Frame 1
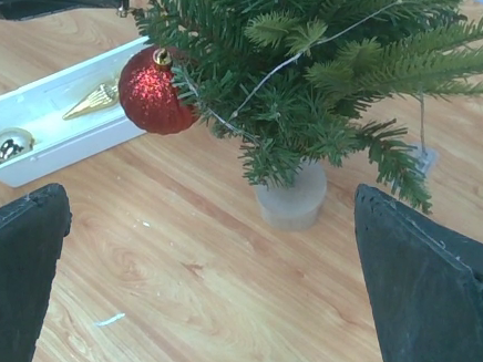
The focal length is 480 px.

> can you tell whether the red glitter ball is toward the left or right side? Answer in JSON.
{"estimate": "left"}
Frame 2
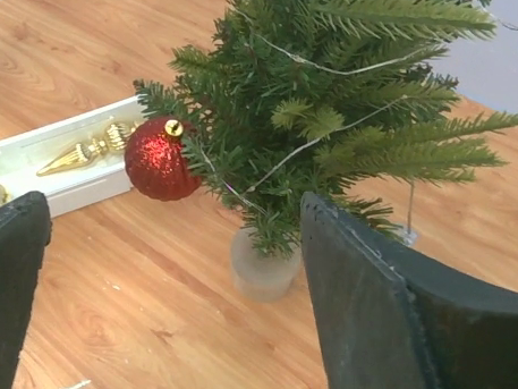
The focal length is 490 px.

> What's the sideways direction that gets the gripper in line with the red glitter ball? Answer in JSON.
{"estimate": "left"}
